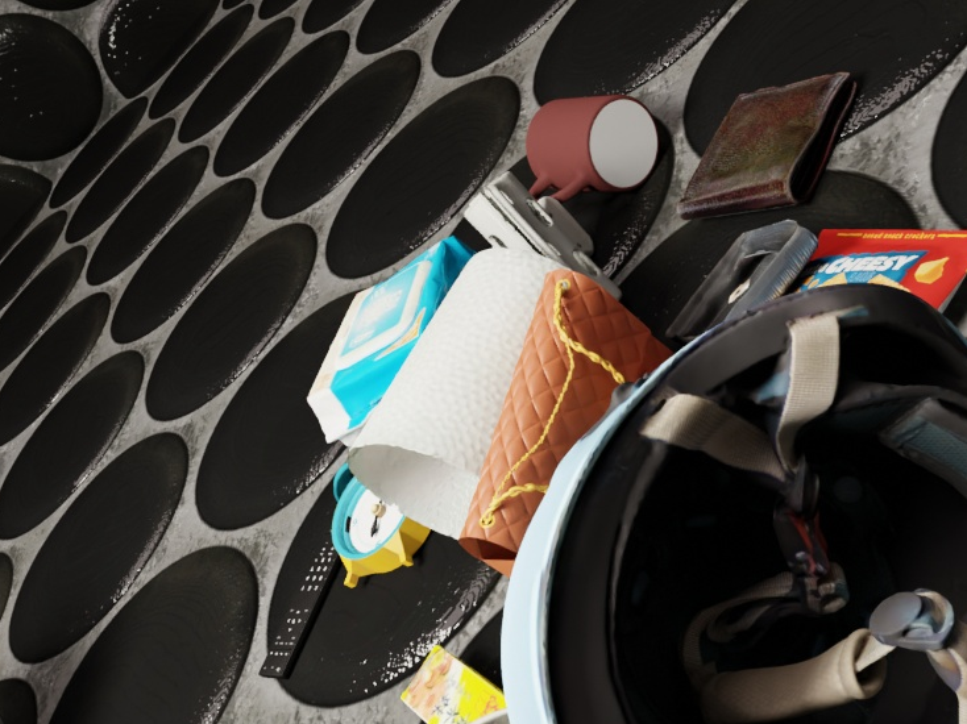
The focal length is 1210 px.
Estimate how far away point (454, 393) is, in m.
0.718
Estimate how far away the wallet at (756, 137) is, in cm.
84.6
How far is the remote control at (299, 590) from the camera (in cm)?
90.9
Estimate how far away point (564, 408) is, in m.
0.676
